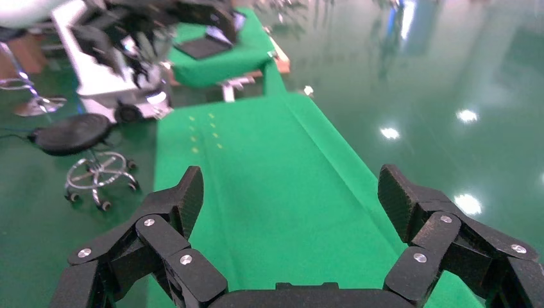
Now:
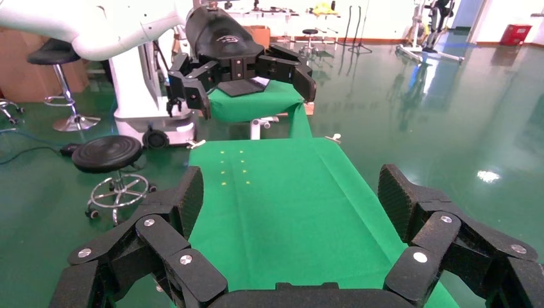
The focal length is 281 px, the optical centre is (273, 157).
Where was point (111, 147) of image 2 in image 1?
[78, 127]
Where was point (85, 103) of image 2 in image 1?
[47, 84]
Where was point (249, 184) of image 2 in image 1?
[221, 148]
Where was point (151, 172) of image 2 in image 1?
[128, 148]
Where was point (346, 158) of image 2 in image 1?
[320, 111]
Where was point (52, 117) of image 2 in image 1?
[11, 102]
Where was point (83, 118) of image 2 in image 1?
[46, 100]
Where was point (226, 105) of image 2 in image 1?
[193, 69]
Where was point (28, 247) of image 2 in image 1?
[10, 238]
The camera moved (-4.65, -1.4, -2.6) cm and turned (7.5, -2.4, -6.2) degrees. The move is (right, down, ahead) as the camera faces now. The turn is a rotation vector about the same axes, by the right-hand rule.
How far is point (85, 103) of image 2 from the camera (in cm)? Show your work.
In image 1: (47, 84)
Lens distortion: small
Without the rotation = (47, 84) rotated by (-7.5, 2.4, 6.2) degrees = (79, 102)
Shift in x = 79 - 85 = -6 px, too small to triangulate
Depth by eye ≈ 272.7 cm
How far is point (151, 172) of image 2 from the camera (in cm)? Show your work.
In image 1: (128, 148)
Lens distortion: small
Without the rotation = (128, 148) rotated by (-7.5, 2.4, 6.2) degrees = (142, 170)
Shift in x = 142 - 151 = -9 px, too small to triangulate
Depth by eye ≈ 180.6 cm
